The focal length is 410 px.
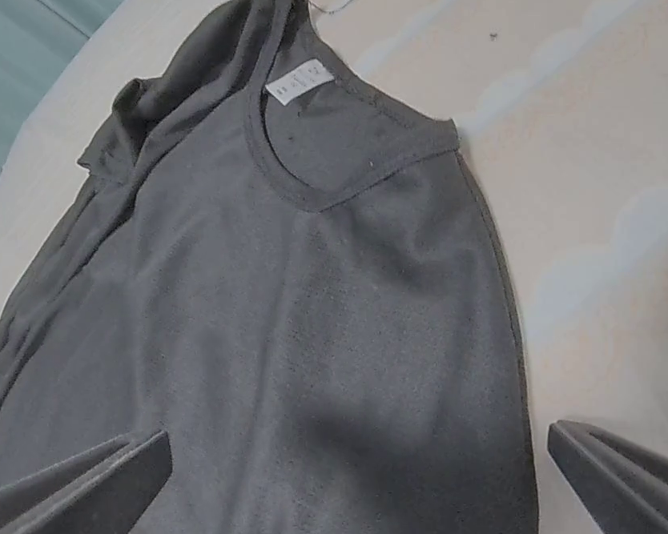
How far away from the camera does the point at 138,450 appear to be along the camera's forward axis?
84 mm

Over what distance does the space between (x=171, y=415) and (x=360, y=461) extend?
0.311 ft

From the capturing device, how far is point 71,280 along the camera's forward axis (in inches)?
11.44

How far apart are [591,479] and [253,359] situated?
0.12 meters

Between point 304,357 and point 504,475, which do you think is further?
point 304,357

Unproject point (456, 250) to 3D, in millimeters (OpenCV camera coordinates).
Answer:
(37, -5, 123)

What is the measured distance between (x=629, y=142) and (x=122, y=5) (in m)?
1.29

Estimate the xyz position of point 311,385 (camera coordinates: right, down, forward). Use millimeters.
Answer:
(-7, 38, 133)

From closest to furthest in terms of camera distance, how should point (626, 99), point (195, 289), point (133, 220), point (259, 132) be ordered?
point (626, 99) < point (195, 289) < point (259, 132) < point (133, 220)

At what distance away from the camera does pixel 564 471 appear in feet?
0.28

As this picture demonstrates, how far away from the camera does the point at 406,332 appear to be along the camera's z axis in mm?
121

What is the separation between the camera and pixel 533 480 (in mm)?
89

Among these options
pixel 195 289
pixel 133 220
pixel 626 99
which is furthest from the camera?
pixel 133 220

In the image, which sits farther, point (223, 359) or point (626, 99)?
point (223, 359)

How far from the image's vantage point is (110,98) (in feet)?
1.56

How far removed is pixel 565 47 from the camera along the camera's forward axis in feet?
0.43

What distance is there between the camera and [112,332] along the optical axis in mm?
224

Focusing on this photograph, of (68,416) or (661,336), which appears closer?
(661,336)

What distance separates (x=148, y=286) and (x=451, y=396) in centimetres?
17.1

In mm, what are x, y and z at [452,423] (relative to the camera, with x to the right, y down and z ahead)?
(30, 40, 101)

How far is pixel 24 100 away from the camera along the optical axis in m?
1.42

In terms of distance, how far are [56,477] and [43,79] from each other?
190.6 cm

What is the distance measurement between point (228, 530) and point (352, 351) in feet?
0.25
